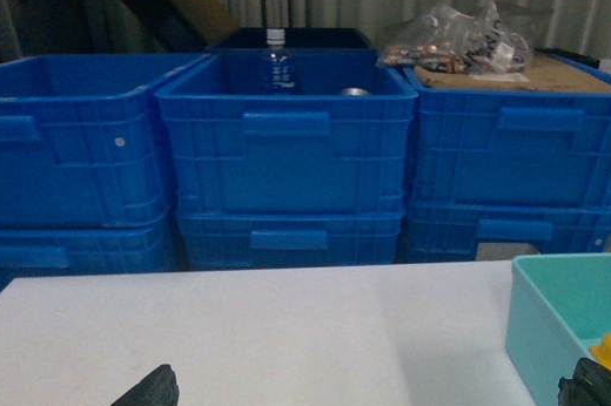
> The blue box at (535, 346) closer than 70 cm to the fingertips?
yes
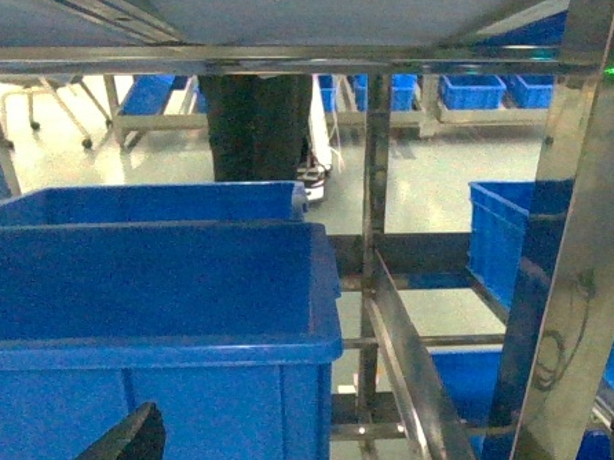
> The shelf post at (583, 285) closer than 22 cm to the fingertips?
yes
